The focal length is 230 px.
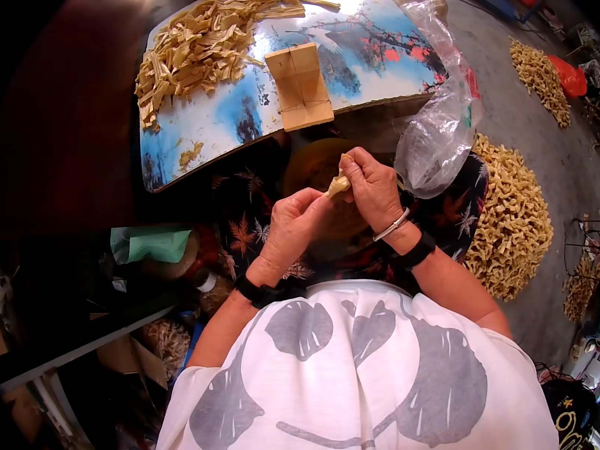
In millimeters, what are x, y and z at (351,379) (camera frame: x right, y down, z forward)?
(40, 123, 151)

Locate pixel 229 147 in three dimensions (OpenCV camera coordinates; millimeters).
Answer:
(-112, -123, 338)

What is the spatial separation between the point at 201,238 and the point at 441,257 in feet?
2.524

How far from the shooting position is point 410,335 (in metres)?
0.187

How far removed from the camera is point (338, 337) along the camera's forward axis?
20.2cm

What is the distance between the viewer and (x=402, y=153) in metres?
0.337

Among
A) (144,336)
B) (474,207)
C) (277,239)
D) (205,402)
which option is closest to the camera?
(205,402)

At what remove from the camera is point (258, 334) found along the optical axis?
0.226 meters

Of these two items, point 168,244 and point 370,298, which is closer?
point 370,298

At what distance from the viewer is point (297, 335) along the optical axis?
0.715 feet

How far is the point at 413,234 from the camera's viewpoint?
276 mm

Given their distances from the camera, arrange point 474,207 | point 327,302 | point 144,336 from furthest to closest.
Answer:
point 144,336 > point 474,207 > point 327,302

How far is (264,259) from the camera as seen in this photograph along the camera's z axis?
29.9 cm

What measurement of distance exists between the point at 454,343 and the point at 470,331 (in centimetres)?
3.8

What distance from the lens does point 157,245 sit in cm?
61.0

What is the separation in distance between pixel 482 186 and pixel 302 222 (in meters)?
0.341

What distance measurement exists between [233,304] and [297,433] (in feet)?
0.668

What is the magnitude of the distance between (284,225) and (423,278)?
0.203 meters

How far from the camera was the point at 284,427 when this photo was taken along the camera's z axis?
0.115 meters

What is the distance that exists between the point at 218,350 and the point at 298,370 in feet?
0.511

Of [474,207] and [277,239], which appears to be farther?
[474,207]

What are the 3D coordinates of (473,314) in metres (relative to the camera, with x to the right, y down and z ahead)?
(0.230, 0.115, 0.225)
